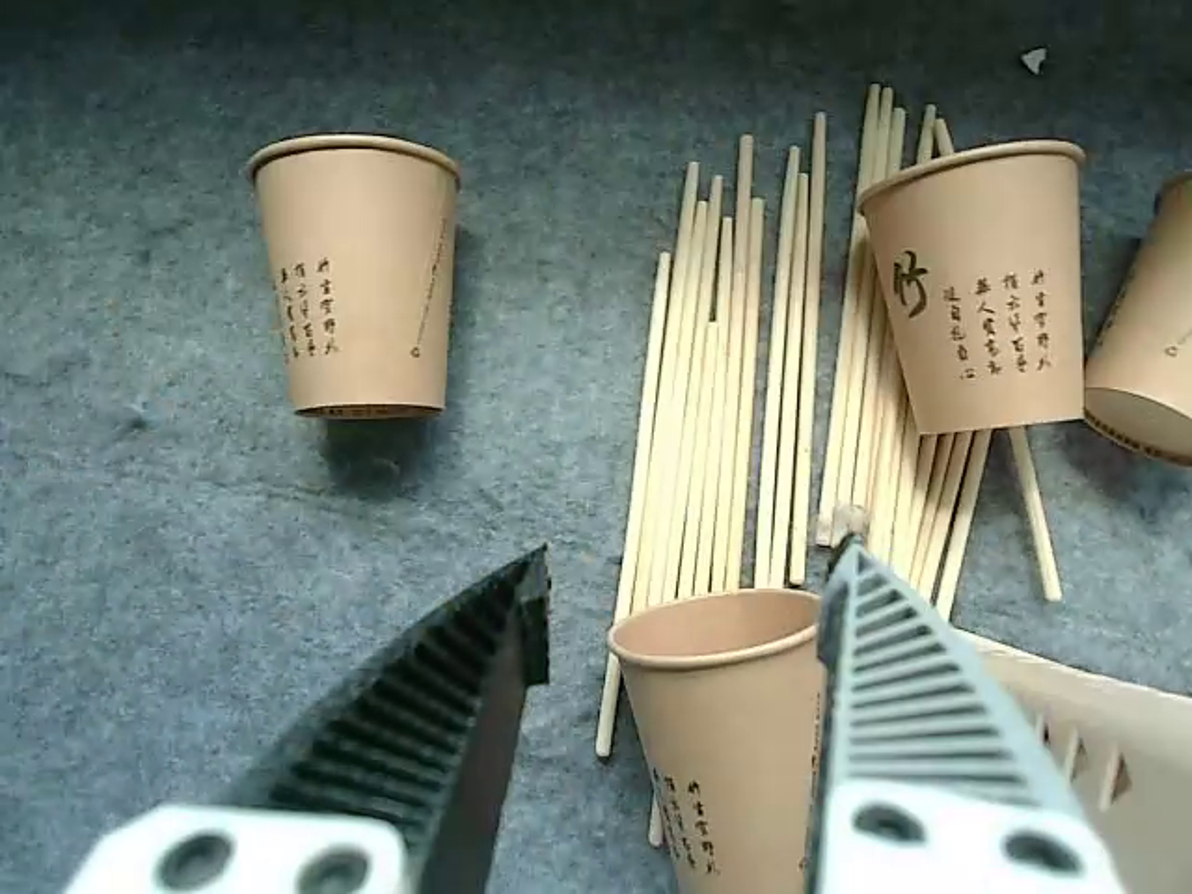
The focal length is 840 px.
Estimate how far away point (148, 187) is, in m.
0.350
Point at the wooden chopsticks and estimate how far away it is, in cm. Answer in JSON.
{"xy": [716, 371], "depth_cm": 33.7}
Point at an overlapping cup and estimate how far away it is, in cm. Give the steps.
Pixel: (978, 280)
Opposite edges: (969, 150), (987, 429)
Span in pixels = sqrt((987 - 969)^2 + (429 - 150)^2) = 280 px
Actual span ≈ 9.4 cm
Distance from the camera = focal length * actual span / span in pixels = 840 * 9.4 / 280 = 28.2 cm
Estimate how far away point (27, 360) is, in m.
0.336
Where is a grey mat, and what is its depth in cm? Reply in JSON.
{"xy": [149, 522], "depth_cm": 32.4}
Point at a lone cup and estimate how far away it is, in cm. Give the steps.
Pixel: (364, 270)
Opposite edges: (272, 275), (453, 275)
Span in pixels = 453 - 272 = 181 px
Actual span ≈ 6.1 cm
Distance from the camera = focal length * actual span / span in pixels = 840 * 6.1 / 181 = 28.3 cm
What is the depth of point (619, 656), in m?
0.267
